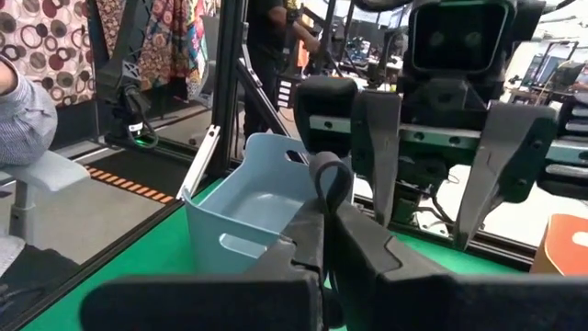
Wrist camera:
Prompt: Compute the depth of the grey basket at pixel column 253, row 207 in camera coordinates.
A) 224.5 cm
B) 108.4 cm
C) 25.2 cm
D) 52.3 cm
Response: D) 52.3 cm

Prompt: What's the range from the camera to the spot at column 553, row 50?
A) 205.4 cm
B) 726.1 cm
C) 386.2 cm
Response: C) 386.2 cm

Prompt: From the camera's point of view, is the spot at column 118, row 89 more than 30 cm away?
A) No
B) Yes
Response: B) Yes

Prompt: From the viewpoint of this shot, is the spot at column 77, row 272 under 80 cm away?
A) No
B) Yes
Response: B) Yes

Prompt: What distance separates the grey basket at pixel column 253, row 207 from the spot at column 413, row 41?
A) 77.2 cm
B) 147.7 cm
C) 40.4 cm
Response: C) 40.4 cm

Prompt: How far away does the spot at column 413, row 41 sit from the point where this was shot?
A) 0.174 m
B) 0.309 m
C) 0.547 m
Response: A) 0.174 m

